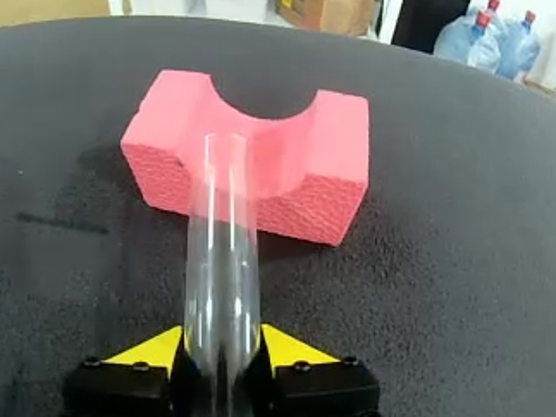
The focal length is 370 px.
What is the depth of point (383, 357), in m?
0.112
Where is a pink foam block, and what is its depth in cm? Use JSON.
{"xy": [310, 168], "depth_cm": 11.0}
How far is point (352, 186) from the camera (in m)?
0.110
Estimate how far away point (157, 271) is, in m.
0.130
